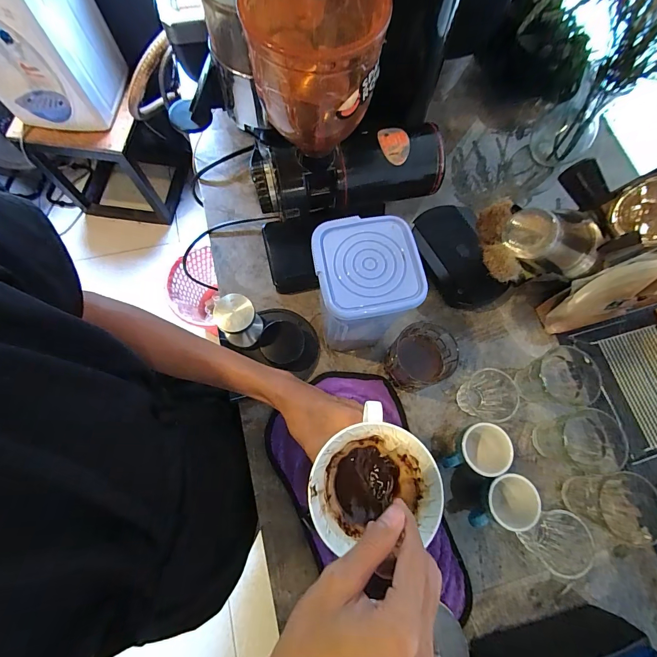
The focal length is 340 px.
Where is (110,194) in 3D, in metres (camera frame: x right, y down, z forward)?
(-1.015, -0.621, 1.592)

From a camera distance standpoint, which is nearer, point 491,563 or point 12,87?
point 491,563

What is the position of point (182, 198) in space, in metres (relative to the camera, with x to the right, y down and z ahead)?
(-0.665, -0.593, 1.559)

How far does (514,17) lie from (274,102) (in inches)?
24.28

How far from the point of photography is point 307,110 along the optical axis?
0.262 meters

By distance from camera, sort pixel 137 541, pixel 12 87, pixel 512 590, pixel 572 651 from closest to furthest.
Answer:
pixel 137 541 < pixel 572 651 < pixel 512 590 < pixel 12 87

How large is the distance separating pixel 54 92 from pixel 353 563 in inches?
56.97

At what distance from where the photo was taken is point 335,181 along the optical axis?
38.0 cm

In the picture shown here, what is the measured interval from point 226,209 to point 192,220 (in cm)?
113.4

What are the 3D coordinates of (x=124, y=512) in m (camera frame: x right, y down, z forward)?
(-0.155, 0.140, 0.260)

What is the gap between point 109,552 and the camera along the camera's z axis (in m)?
0.246

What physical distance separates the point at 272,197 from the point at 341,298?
0.148m

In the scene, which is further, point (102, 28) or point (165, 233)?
point (165, 233)

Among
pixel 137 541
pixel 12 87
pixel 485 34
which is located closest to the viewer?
pixel 137 541

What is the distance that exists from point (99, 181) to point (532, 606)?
205.1cm

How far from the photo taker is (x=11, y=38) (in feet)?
2.882

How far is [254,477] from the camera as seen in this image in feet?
1.522

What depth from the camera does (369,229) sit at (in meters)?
0.361

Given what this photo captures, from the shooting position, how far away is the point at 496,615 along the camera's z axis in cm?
42.7

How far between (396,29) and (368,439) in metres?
0.446

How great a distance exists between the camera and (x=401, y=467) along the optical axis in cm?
33.3

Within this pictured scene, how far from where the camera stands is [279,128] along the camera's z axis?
30.0 centimetres

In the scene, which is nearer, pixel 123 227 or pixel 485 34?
pixel 485 34
